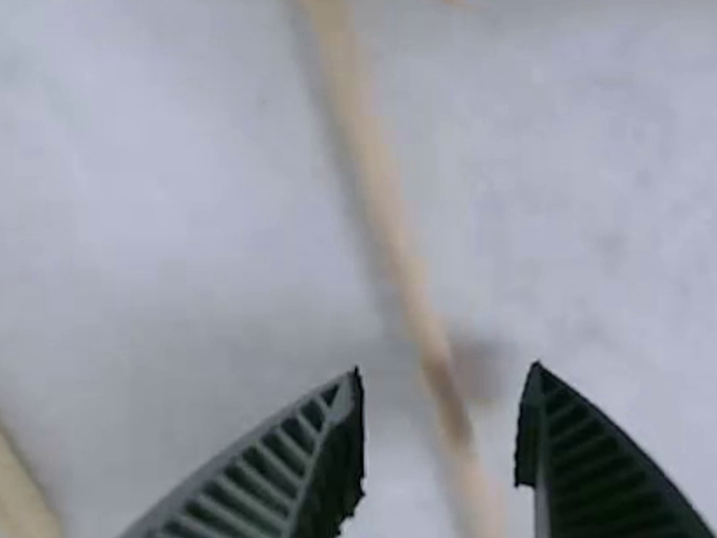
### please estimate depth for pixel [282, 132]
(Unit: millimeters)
around 132 mm

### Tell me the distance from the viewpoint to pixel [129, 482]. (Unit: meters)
around 0.163 m

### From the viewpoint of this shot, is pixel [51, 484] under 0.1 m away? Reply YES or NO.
NO

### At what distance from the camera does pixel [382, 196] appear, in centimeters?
around 13.4 cm

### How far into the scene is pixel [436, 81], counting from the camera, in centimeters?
around 12.5 cm

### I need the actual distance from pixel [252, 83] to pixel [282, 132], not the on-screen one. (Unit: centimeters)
around 0.9 cm

